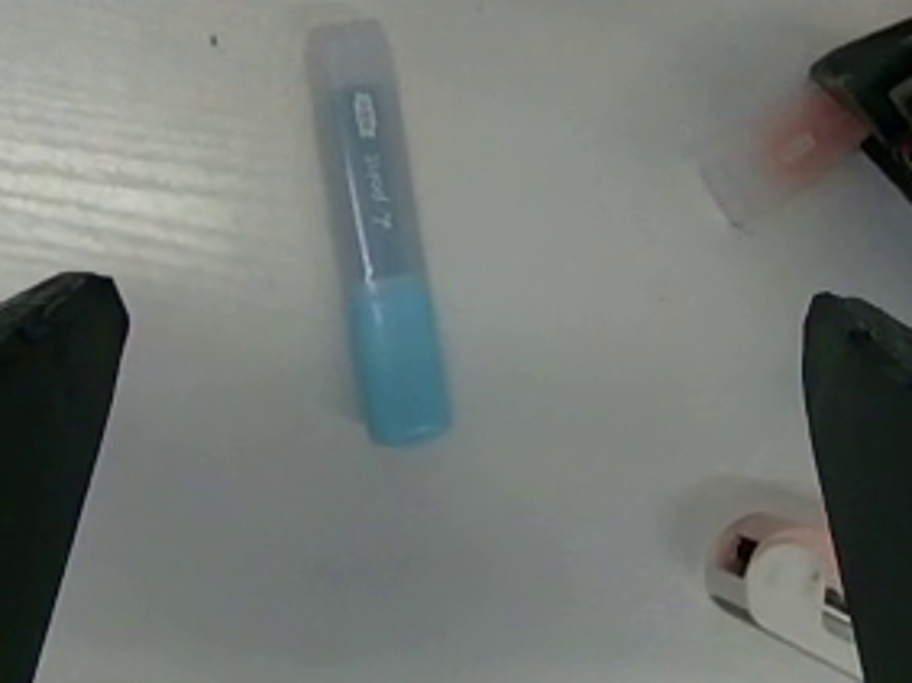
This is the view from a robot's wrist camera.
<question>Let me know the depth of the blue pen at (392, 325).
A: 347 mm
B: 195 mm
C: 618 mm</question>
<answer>A</answer>
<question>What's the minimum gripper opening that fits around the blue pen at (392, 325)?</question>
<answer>22 mm</answer>
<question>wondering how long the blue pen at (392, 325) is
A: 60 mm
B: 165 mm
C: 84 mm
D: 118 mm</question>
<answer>D</answer>
